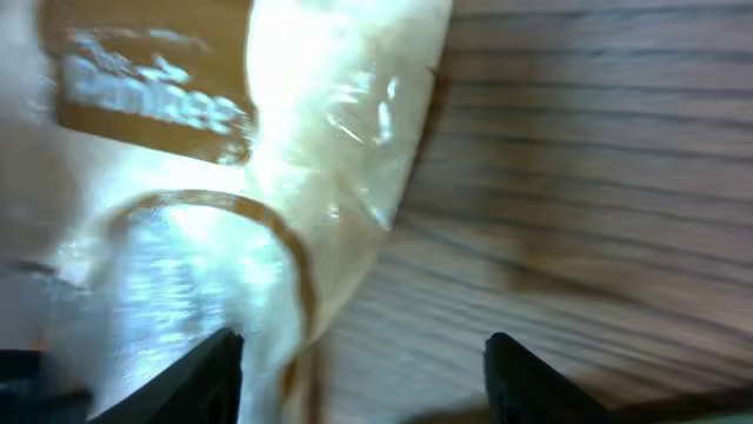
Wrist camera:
Input: What lateral offset do the fingertips have to make up to be aligned with the packet? Round it. Spell it out.
Output: left six centimetres
Input: Where is the packet vertically relative to where my hand is pointing, in the wrist camera image? Round it. Spell it out.
Output: up three centimetres
